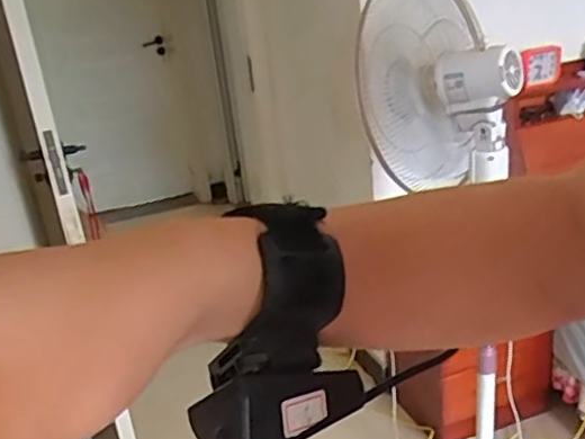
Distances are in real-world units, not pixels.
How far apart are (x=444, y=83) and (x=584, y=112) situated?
2.982 ft

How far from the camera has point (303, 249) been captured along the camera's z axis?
0.845 ft

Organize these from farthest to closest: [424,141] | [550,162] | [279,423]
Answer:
[550,162] → [424,141] → [279,423]

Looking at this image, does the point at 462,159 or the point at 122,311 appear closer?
the point at 122,311

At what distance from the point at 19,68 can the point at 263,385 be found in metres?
1.413

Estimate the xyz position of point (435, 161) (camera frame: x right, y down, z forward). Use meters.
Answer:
(0.333, -0.134, 1.560)

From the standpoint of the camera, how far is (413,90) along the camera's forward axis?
59.08 inches

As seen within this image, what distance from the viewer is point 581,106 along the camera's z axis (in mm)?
2100

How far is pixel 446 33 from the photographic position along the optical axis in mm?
1529

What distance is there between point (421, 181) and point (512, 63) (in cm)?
33.2

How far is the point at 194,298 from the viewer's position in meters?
0.231

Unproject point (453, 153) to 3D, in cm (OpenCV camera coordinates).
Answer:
(37.4, -15.2, 155.7)

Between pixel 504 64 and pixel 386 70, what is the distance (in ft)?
0.802

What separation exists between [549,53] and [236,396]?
2.058 metres

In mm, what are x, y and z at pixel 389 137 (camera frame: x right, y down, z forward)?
(217, -181, 1509)

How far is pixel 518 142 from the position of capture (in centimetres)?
196.8

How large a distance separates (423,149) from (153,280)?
1.379 m

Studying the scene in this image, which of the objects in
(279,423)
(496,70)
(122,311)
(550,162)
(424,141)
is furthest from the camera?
(550,162)

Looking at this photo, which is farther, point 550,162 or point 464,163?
point 550,162

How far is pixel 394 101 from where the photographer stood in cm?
148.3

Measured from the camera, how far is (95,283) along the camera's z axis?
21.5 cm

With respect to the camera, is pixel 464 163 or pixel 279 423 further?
pixel 464 163

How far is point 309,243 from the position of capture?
0.857ft
